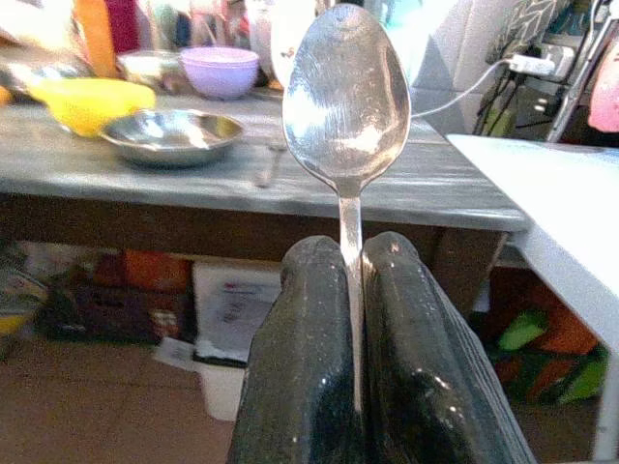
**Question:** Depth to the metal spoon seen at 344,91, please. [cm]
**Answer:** 12.6 centimeters

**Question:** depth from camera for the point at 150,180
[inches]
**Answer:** 15.6 inches

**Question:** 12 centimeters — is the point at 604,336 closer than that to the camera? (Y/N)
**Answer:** N

